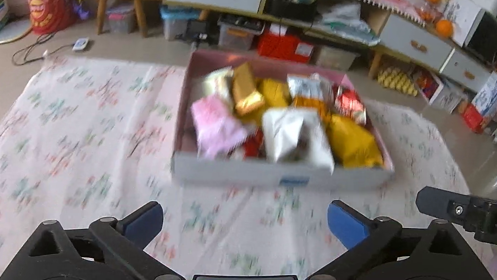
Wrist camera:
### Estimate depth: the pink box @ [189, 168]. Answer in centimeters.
About 24.4 cm

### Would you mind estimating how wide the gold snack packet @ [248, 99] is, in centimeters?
About 2.9 cm

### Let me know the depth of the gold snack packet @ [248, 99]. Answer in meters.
About 0.300 m

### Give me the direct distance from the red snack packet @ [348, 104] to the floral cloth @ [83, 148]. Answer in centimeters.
About 32.7 cm

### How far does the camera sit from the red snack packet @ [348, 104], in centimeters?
About 31.9 cm

